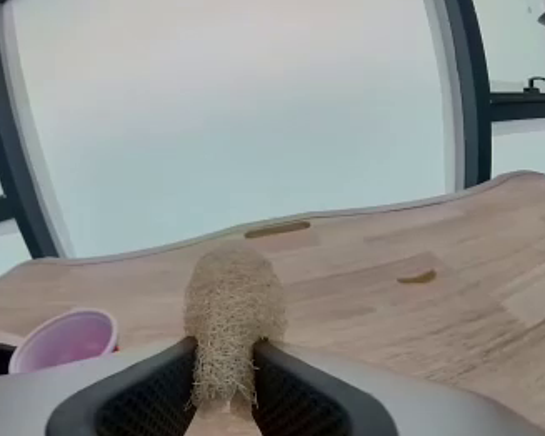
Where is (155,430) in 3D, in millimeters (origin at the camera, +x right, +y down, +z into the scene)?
(-37, 75, 66)

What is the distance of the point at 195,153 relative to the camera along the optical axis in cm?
75.1

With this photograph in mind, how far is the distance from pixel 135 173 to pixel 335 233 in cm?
67.5

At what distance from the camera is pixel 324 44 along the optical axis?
2.242 feet

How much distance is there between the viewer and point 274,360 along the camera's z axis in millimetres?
89

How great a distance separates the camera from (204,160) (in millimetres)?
762

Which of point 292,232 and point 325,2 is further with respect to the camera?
point 325,2

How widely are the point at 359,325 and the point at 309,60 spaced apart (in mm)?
748

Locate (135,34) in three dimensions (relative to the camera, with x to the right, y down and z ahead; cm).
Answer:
(-40.6, -58.0, 59.6)

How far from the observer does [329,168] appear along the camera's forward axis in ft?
2.69

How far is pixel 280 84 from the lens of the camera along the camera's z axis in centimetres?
71.1

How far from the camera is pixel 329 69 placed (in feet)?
2.33

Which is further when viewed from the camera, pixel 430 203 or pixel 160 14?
pixel 160 14

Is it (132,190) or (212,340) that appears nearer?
(212,340)

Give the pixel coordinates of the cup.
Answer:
[64,336]

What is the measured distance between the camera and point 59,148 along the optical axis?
0.68 meters

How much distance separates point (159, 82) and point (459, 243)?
82.7 cm

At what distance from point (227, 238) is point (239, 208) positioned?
38.6 cm

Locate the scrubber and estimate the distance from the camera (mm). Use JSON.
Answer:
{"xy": [230, 305], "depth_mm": 110}
